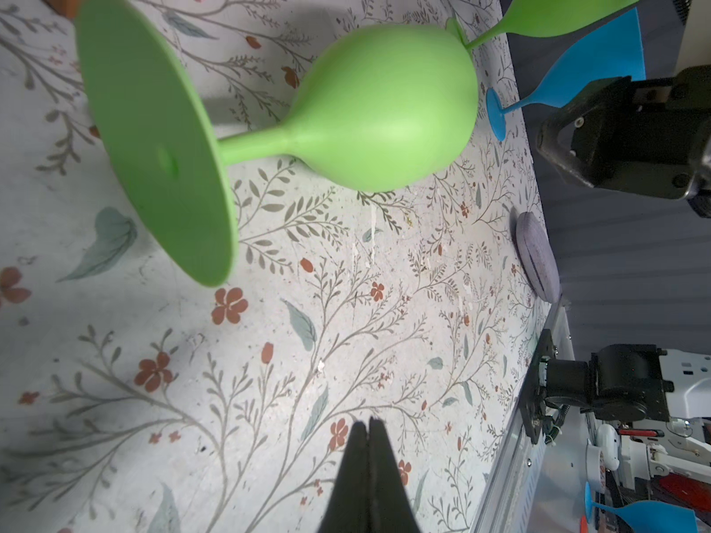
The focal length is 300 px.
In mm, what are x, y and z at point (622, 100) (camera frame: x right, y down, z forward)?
(183, -106, 197)

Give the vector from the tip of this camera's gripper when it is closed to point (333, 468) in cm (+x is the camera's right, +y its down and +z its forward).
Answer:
(-1.5, 5.7, 7.7)

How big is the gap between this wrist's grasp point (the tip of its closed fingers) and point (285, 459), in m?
0.08

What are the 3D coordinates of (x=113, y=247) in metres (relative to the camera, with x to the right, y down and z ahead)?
(-0.088, -0.006, 0.112)

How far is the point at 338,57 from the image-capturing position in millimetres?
129

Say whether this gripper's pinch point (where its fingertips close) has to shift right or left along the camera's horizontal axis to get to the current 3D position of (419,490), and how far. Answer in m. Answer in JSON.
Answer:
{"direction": "right", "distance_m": 0.046}

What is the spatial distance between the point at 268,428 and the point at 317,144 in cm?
12.6

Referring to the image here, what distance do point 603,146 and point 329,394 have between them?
242 millimetres

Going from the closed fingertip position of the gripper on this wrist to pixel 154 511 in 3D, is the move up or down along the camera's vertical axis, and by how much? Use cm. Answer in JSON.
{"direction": "down", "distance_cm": 3.3}

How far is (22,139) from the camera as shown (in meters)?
0.10

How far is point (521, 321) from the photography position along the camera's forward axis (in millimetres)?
440

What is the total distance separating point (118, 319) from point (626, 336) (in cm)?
87.7

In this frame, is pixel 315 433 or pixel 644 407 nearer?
pixel 315 433

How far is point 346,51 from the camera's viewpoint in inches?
5.14

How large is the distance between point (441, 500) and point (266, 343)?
206mm

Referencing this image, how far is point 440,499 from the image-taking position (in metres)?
0.24

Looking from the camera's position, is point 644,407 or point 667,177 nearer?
point 667,177

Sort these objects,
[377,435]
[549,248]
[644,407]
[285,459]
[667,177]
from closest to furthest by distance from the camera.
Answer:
1. [377,435]
2. [285,459]
3. [667,177]
4. [644,407]
5. [549,248]

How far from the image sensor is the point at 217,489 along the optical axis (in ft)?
0.42

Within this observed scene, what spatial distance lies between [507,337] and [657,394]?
0.18 m

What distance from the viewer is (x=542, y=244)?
43.5cm

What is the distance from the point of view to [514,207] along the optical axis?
1.545 feet

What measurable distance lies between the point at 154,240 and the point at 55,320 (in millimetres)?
38

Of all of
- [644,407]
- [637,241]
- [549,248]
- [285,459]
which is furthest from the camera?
[637,241]

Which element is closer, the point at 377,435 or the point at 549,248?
the point at 377,435

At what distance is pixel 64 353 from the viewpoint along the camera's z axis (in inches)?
3.96

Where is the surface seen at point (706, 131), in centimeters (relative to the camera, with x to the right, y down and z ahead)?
(13.9, -5.0, 11.3)
